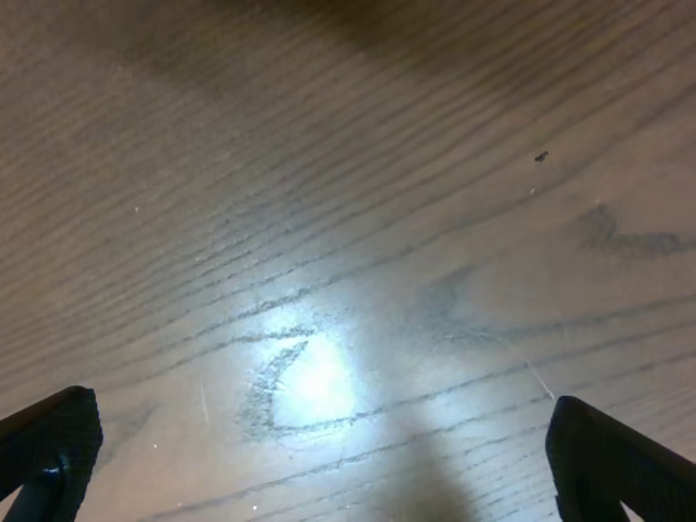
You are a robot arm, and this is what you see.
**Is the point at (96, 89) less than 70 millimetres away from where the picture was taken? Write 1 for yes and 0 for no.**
0

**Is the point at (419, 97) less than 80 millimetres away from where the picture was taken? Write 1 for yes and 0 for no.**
0

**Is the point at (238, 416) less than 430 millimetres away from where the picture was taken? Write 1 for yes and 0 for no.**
1

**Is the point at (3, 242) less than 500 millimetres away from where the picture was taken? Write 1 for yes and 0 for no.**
1

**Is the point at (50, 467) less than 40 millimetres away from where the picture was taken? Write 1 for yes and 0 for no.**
0

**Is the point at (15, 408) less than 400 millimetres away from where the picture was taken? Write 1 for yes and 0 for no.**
1

